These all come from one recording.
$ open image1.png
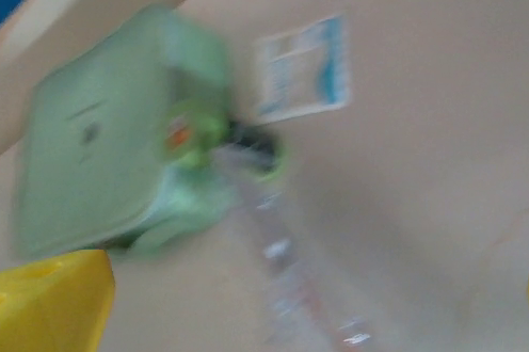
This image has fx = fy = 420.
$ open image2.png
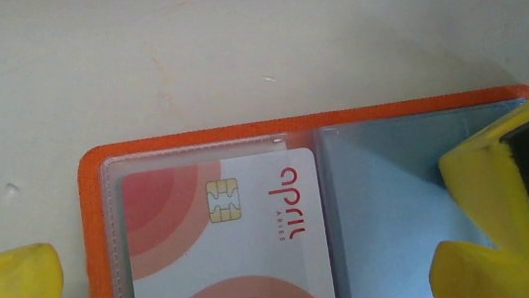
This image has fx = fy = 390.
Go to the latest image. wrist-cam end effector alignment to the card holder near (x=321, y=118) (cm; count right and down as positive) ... 2.4, -1.8
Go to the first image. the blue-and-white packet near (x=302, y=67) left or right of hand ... left
